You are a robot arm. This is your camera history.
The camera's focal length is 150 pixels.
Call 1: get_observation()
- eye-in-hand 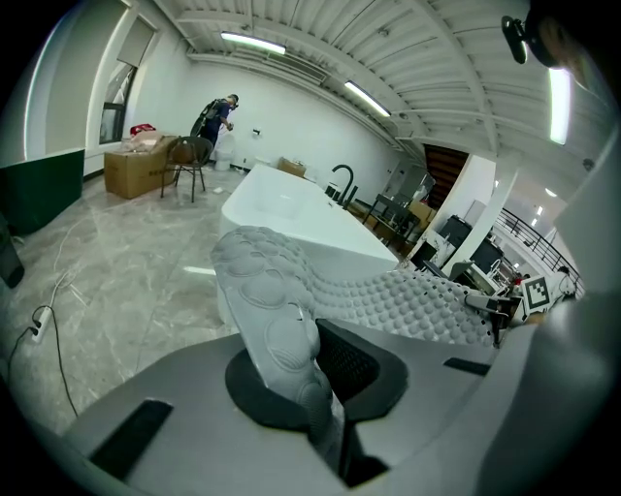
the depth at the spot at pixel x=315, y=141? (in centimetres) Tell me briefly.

344 centimetres from the camera.

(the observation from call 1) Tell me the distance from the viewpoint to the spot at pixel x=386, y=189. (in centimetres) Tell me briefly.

Roughly 490 centimetres from the viewpoint.

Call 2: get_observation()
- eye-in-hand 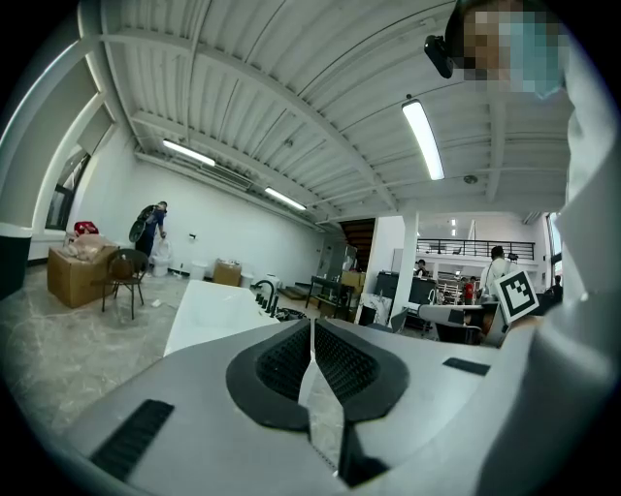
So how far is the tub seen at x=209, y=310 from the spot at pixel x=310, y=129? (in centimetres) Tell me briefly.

I'd say 262 centimetres.

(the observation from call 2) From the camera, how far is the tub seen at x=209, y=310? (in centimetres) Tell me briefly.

The depth is 124 centimetres.

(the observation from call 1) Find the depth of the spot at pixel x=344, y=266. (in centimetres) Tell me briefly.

Its depth is about 53 centimetres.

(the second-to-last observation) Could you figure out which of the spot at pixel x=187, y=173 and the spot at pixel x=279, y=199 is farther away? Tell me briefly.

The spot at pixel x=187, y=173 is more distant.

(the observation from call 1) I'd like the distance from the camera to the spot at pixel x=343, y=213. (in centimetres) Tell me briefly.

Its depth is about 97 centimetres.

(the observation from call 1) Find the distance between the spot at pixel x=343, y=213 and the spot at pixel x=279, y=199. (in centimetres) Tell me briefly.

Estimated: 82 centimetres.

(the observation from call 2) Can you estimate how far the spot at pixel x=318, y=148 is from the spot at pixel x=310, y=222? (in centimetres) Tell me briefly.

Approximately 314 centimetres.

